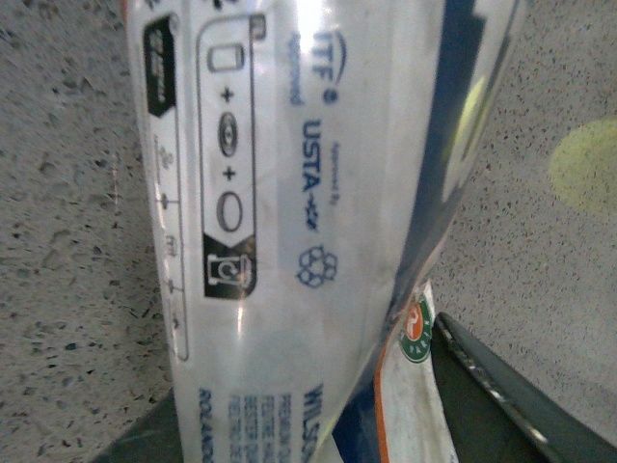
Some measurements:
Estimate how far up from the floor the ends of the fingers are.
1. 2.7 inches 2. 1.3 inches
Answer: 2.
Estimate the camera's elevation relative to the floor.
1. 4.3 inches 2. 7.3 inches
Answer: 1.
